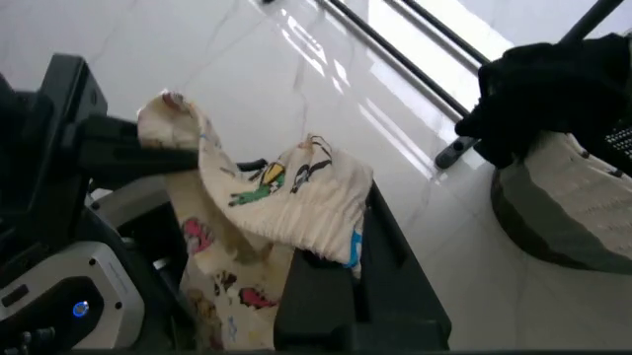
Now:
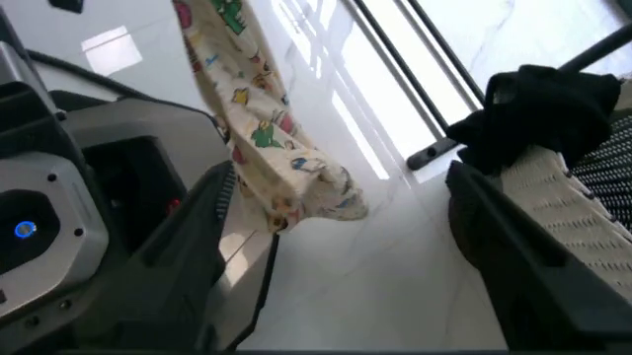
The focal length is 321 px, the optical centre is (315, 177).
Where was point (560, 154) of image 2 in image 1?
[571, 135]
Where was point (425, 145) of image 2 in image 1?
[450, 141]
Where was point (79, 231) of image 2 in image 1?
[119, 304]
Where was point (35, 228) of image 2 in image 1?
[87, 306]
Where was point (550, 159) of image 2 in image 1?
[561, 142]
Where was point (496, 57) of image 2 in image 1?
[507, 31]
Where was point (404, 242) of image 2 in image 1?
[449, 244]
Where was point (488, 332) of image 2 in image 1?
[567, 327]
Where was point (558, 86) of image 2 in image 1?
[552, 64]
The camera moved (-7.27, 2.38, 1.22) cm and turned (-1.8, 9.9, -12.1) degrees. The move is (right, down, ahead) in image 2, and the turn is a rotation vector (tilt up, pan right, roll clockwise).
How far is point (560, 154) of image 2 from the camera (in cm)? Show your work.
In image 1: (571, 135)
Lens distortion: small
Corrected for the turn = (571, 135) rotated by (1.8, -9.9, 12.1) degrees = (495, 173)
Disparity in x = 495 - 560 = -65 px
Pixels from centre = 495 - 315 = 180 px
Depth = (focal length * move right - pixels from centre * move ahead) / disparity = (321 * (-7.27) - 180 * 1.22) / (-65) = (-2333.67 - 219.6) / (-65) = -2553.27 / (-65) = 39.3 cm
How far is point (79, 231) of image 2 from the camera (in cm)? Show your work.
In image 1: (119, 304)
Lens distortion: small
Corrected for the turn = (119, 304) rotated by (1.8, -9.9, 12.1) degrees = (10, 254)
Disparity in x = 10 - 79 = -69 px
Pixels from centre = 10 - 315 = -305 px
Depth = (focal length * move right - pixels from centre * move ahead) / disparity = (321 * (-7.27) - (-305) * 1.22) / (-69) = (-2333.67 - (-372.1)) / (-69) = -1961.57 / (-69) = 28.4 cm
